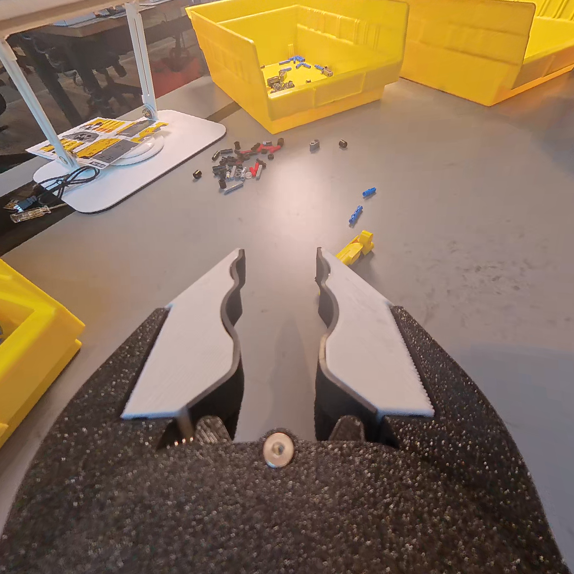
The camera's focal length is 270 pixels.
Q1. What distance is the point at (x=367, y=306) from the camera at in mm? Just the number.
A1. 95

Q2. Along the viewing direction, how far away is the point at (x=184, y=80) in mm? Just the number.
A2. 1941

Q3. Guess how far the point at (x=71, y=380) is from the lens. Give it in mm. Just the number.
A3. 188

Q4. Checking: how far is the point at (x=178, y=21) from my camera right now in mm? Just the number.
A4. 1545

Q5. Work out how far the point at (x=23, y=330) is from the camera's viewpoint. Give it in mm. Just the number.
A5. 153

